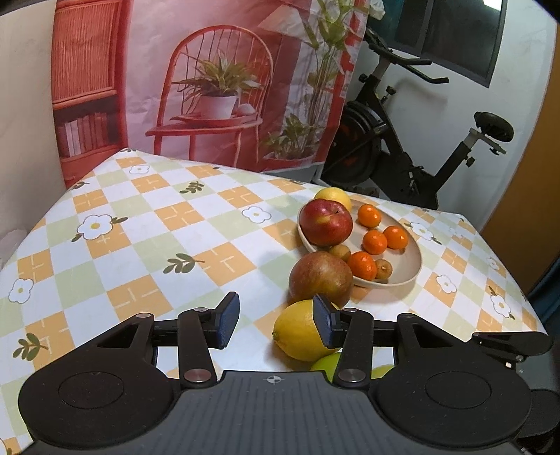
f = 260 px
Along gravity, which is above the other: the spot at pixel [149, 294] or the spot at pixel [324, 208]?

the spot at pixel [324, 208]

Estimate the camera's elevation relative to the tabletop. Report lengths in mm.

218 mm

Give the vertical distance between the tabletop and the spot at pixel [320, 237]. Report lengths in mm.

30 mm

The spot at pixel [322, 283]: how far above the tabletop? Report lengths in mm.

49 mm

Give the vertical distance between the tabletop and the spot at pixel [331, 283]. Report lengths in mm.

50 mm

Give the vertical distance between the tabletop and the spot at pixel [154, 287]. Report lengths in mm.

0 mm

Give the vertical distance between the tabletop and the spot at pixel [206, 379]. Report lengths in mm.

151 mm

